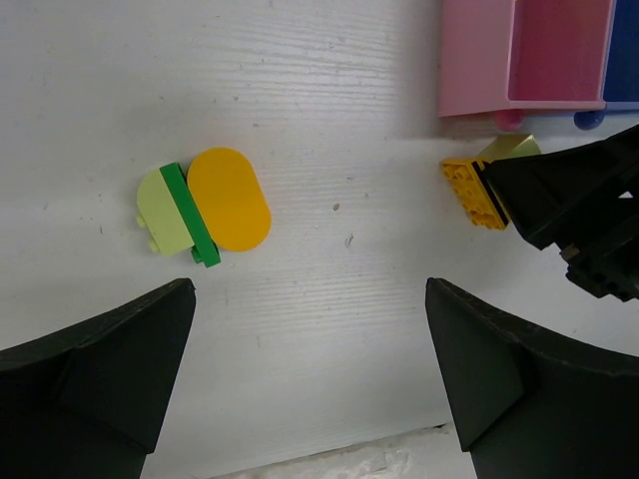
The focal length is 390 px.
Input: How far do I need to slide sideways to line up with the pink bin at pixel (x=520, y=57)?
Options: 15.9 centimeters left | 15.9 centimeters right
Output: 15.9 centimeters right
Input: How far in front of the tool tip does the pink bin sit along the gripper's pointing direction, ignoring sideways offset?
Options: 10.3 centimeters | 21.6 centimeters | 4.9 centimeters | 2.3 centimeters
Output: 21.6 centimeters
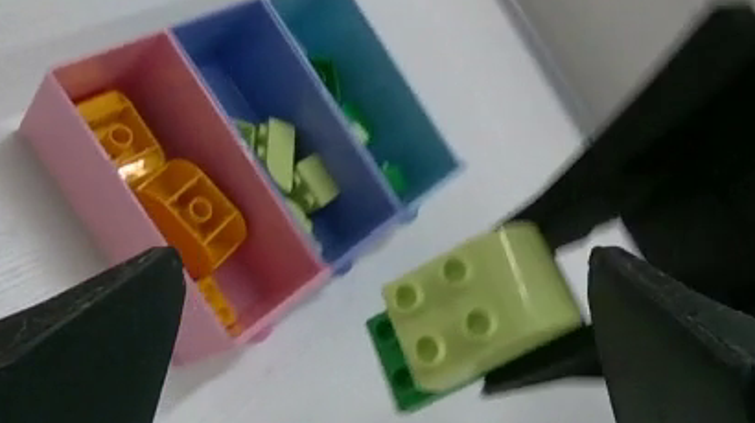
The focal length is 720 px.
Input: How far do I need to slide sideways to line up with the pink bin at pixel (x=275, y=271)?
Options: 7.5 centimeters left | 7.5 centimeters right
Output: 7.5 centimeters left
Input: How far in front of the tool tip does the pink bin sit along the gripper's pointing direction, ignoring sideways offset?
Options: 11.0 centimeters | 15.4 centimeters
Output: 15.4 centimeters
